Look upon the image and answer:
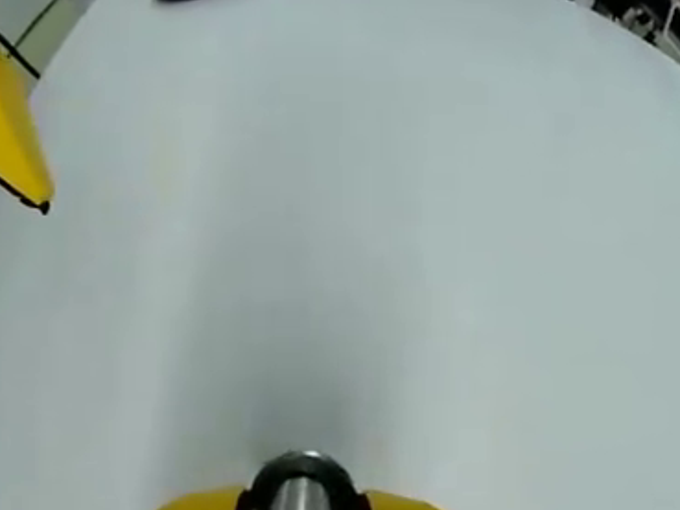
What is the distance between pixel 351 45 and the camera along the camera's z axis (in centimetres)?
21.1

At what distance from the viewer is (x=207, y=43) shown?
207mm

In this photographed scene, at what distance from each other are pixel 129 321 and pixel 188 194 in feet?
0.20

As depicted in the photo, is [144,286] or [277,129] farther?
[277,129]

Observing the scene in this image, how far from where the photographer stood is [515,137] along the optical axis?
0.20 metres

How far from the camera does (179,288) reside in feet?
0.49

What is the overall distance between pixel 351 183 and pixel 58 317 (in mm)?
144

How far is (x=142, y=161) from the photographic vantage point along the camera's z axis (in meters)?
0.17

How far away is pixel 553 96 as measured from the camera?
0.707 feet

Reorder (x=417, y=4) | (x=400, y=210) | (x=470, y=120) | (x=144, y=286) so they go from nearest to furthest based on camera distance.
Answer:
(x=144, y=286)
(x=400, y=210)
(x=470, y=120)
(x=417, y=4)

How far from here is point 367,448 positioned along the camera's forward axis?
0.13 m

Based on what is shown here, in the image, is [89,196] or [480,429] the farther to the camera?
[89,196]

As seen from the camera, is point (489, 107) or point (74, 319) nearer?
point (74, 319)

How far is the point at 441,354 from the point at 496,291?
3.8cm

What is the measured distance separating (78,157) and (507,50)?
274 millimetres

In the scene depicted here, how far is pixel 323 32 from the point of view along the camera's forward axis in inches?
8.47

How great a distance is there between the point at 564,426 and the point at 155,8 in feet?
1.17

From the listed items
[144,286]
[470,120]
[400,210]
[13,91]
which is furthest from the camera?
[470,120]

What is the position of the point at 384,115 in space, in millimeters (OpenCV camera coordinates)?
(24, -72, 190)

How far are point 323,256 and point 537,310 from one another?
9.7 cm

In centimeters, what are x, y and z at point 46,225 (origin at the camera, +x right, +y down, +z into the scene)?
(-14.3, -2.2, 15.5)

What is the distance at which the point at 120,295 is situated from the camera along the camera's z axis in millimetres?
145

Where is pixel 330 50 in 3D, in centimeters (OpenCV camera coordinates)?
(-0.2, -12.1, 20.8)
